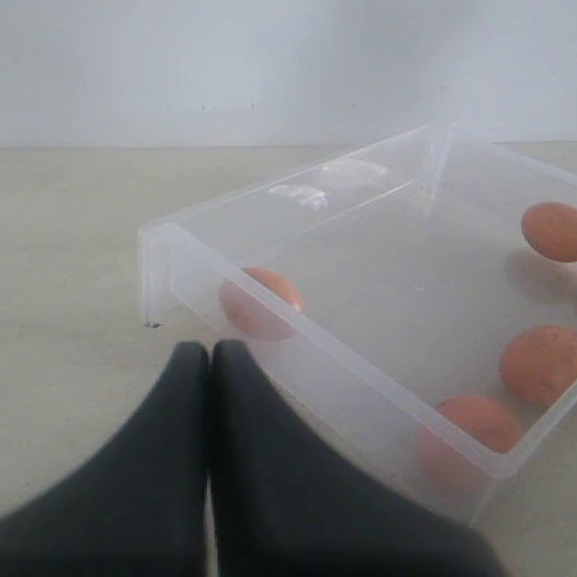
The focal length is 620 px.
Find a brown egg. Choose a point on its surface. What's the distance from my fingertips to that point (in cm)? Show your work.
Where the fingertips would meet: pixel (221, 410), depth ~ 12.0 cm
Brown egg: pixel (547, 357), depth ~ 30.3 cm
Forward = object depth - fingertip depth = 30.3 - 12.0 = 18.3 cm
Right of the fingertips ~ 15.9 cm
Down from the fingertips ~ 2.3 cm
Total distance = sqrt(forward**2 + right**2 + down**2) = sqrt(18.3**2 + 15.9**2 + 2.3**2) = 24.4 cm
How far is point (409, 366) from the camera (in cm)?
33.5
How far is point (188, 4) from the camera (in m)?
0.495
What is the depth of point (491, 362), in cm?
34.1
